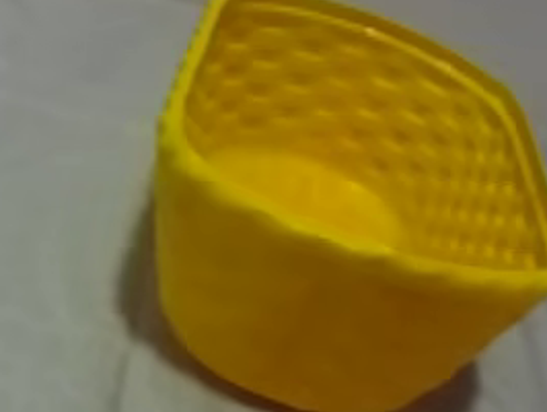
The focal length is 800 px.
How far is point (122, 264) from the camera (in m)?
0.392
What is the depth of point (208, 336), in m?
0.334
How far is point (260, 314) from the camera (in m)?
0.309
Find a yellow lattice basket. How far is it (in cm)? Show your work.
Location: (404, 285)
Edges: (158, 142), (545, 295)
Apparent size = √((545 - 158)² + (295 - 142)²) = 416 px
Real size ≈ 15.9 cm
Distance from the camera = focal length × real size / apparent size = 800 × 15.9 / 416 = 30.6 cm
